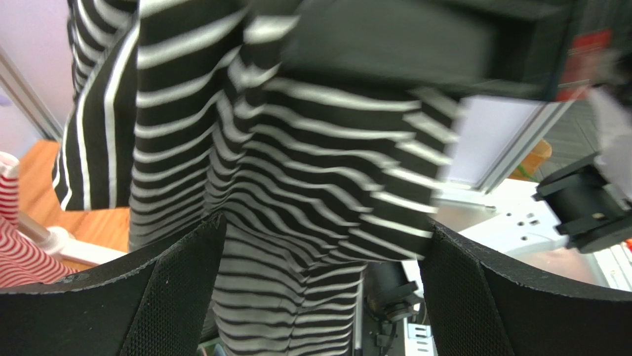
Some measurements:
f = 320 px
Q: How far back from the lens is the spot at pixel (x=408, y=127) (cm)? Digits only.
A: 10
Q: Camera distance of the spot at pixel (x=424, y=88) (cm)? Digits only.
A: 9
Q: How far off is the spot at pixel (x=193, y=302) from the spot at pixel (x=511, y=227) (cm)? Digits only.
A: 39
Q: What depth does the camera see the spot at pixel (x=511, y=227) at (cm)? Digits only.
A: 39
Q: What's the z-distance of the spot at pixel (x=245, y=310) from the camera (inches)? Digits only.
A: 6
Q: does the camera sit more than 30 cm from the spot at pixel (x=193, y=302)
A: No.
